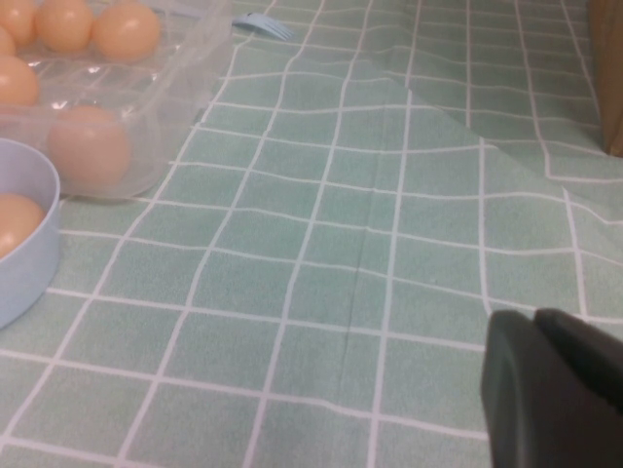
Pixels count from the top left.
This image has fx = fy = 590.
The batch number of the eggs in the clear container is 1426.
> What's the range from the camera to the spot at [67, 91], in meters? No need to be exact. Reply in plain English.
The spot at [67, 91] lies at roughly 0.41 meters from the camera.
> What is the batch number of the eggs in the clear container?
1426
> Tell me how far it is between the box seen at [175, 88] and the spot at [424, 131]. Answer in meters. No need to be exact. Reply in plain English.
Taking depth into account, the box seen at [175, 88] and the spot at [424, 131] are 0.17 meters apart.
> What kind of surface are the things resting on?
They are on a pale green cloth with a grid of white lines.
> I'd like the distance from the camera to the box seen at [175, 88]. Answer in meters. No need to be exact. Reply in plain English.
The box seen at [175, 88] lies at roughly 0.37 meters from the camera.
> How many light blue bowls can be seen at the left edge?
Just one
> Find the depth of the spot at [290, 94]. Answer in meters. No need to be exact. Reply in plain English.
From where the picture was taken, the spot at [290, 94] is about 0.44 meters away.
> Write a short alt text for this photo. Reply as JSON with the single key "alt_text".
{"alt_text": "Brown eggs in a clear plastic container and a light blue bowl on a green checked cloth, with a dark gripper at the lower right."}
